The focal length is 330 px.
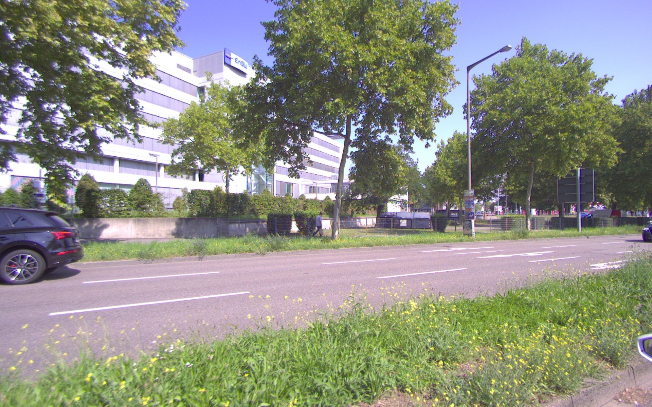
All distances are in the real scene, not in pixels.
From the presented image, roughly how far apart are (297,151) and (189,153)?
20346mm

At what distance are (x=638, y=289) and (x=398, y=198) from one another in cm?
3074

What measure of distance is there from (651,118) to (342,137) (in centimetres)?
3579

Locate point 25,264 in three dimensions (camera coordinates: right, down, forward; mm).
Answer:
(-6669, 1243, 7355)

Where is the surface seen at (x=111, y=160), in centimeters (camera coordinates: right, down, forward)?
(-3160, -642, 4868)

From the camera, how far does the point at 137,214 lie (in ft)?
66.3

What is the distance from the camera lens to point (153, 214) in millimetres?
21483

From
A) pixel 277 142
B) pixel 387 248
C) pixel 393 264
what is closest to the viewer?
pixel 393 264

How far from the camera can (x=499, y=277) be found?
7258 millimetres

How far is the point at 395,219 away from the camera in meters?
40.9

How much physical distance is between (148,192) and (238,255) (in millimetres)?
11914

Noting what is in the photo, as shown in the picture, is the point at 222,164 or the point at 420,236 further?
the point at 222,164

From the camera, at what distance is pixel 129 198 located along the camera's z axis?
20.4m

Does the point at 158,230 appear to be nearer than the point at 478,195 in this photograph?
Yes

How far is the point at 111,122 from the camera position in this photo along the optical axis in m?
10.8

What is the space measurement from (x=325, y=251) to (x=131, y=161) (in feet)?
162

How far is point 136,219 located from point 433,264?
59.2ft

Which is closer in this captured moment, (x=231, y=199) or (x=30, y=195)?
(x=30, y=195)

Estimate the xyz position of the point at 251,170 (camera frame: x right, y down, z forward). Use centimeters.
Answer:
(-929, -410, 4033)

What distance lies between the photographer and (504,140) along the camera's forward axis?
74.0 ft

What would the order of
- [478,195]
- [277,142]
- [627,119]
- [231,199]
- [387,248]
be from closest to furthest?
[387,248]
[277,142]
[231,199]
[627,119]
[478,195]

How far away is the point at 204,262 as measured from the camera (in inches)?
400

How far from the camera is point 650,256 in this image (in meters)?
5.48
